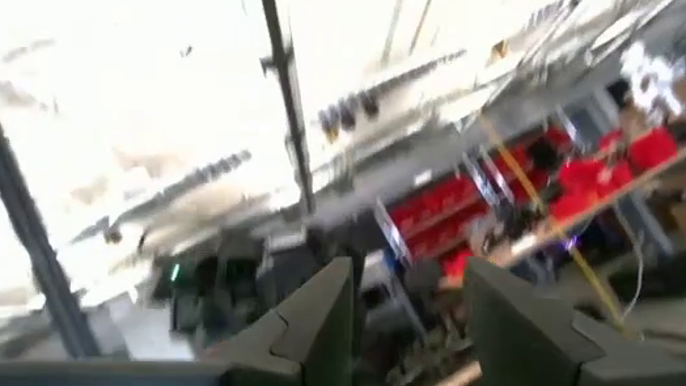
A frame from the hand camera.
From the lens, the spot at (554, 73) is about 17.8 feet away.
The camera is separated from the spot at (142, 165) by 11.7 feet.
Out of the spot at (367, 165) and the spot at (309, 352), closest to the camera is the spot at (309, 352).
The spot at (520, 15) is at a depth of 13.5 feet.
